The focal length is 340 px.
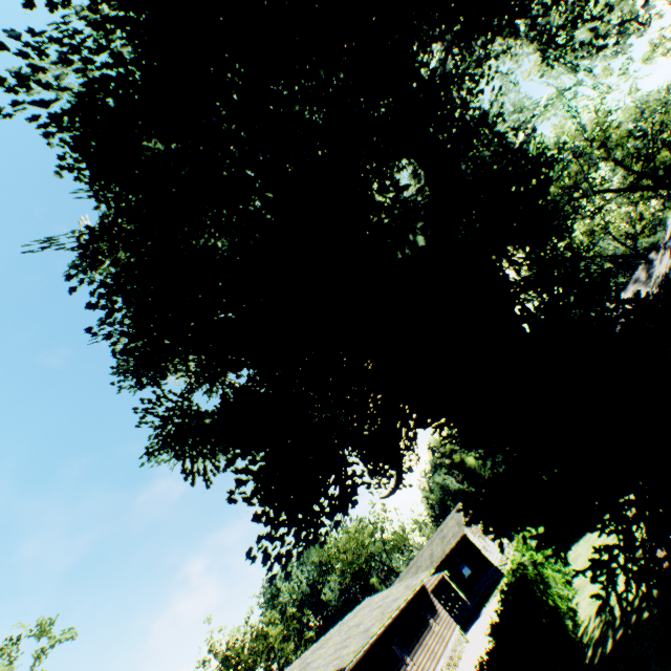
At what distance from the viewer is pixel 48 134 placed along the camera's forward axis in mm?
10289

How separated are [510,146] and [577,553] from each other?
70.7ft

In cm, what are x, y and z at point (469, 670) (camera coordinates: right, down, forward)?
(757, 1897, 1900)

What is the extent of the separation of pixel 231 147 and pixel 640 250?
9215 cm

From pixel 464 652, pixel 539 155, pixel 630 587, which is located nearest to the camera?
pixel 630 587

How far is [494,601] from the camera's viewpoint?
26.5 meters

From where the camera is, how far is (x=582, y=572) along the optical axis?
785 cm

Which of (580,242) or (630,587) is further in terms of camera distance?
(580,242)

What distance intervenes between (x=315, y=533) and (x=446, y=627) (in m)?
19.1

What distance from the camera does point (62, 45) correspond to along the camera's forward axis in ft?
31.3

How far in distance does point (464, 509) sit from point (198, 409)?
1315cm

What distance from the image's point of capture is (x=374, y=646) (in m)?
18.7

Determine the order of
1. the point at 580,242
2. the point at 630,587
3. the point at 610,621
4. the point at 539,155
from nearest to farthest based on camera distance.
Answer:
the point at 630,587 < the point at 610,621 < the point at 539,155 < the point at 580,242

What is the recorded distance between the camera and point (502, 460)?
12.4m

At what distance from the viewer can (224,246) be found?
1900 centimetres

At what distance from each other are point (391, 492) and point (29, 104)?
18.2 m

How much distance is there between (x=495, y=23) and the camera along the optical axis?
11109 mm

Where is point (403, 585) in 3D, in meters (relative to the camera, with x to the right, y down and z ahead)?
(5.25, 19.40, 26.03)

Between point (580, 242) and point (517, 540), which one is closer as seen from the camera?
point (517, 540)

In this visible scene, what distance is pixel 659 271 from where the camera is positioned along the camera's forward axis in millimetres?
13883

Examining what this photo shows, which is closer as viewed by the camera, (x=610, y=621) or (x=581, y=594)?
(x=610, y=621)

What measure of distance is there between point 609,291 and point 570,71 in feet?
289

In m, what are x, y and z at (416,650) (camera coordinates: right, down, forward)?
(4.91, 19.05, 20.28)
